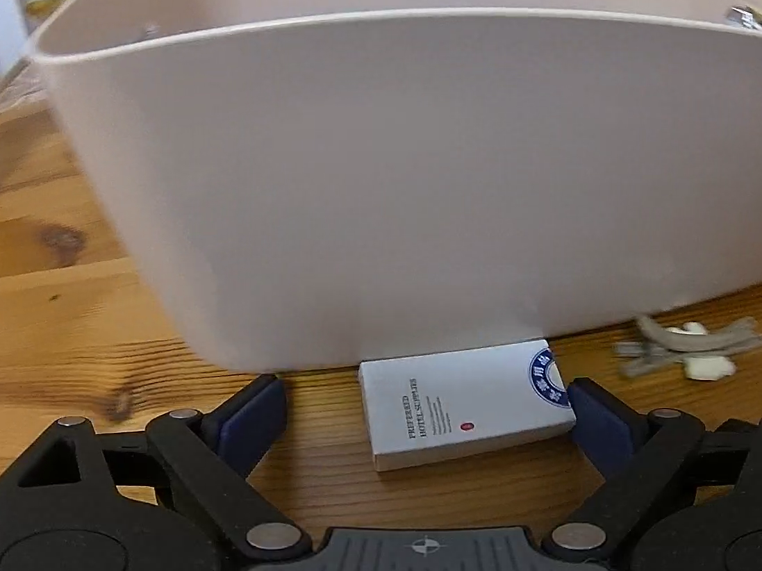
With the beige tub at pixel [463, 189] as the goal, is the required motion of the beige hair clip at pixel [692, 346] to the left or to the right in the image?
Left
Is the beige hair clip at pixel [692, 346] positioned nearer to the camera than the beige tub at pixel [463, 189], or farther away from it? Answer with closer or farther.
Farther
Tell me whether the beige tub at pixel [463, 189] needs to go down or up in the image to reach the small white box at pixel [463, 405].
Down
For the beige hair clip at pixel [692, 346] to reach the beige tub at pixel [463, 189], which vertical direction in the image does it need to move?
Up
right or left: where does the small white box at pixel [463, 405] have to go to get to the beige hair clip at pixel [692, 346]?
Right
